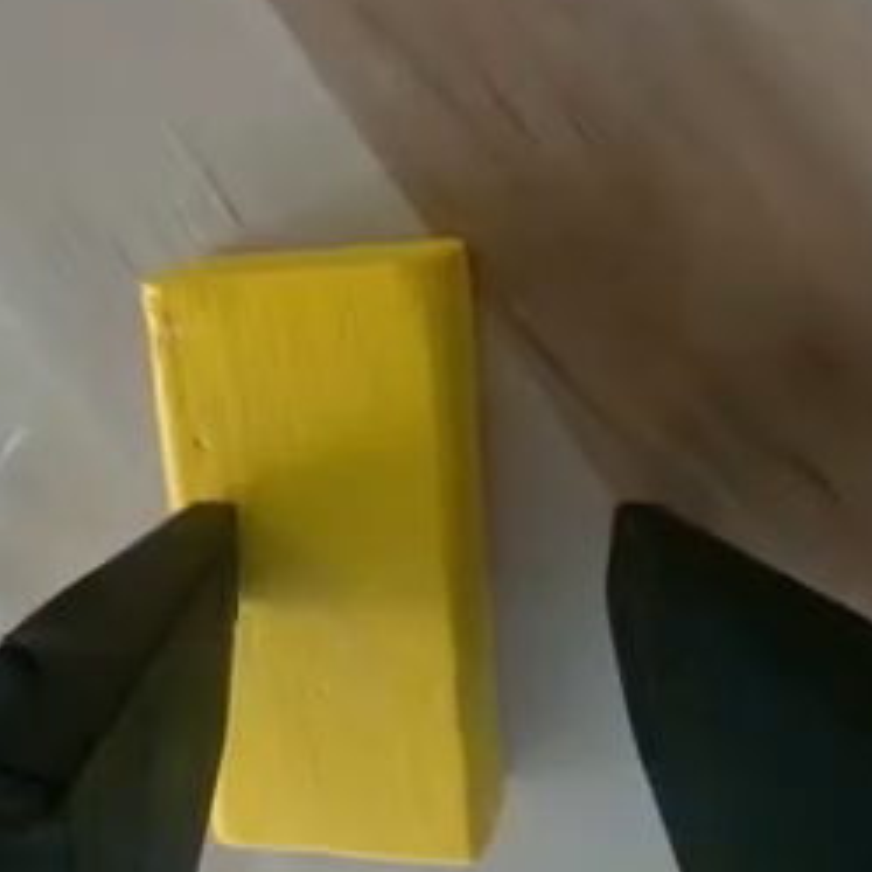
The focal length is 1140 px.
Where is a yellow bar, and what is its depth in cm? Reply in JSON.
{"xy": [327, 548], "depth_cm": 10.8}
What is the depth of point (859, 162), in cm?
10.3
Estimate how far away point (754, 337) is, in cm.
10.9
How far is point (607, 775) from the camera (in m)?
0.125
